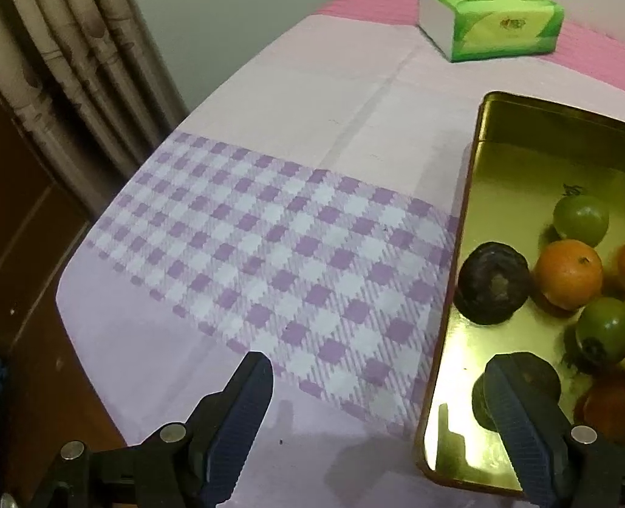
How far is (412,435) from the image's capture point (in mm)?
165

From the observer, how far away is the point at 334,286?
0.217 m

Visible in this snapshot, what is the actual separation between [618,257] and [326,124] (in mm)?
236

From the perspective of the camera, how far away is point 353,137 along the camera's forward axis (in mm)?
279

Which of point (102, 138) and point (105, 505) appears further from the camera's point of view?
point (102, 138)

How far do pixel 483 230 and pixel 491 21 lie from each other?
223 millimetres

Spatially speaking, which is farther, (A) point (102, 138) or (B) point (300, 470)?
(A) point (102, 138)

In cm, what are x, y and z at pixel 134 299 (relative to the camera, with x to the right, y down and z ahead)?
(-12.8, 3.1, 24.5)

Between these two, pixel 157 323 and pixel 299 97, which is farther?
pixel 299 97

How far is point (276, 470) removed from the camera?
6.71 inches

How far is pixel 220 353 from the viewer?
0.694ft

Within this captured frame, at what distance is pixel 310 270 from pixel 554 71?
319 millimetres

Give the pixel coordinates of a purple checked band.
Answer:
(266, 237)

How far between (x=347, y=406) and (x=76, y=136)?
0.990 m

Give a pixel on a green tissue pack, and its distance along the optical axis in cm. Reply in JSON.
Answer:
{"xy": [491, 21], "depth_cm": 27.3}

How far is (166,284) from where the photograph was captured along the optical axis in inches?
9.67

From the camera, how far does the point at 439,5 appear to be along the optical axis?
295 millimetres

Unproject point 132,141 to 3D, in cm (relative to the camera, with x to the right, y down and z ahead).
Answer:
(-53.0, -31.9, 96.0)

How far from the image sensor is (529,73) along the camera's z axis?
29.3 centimetres
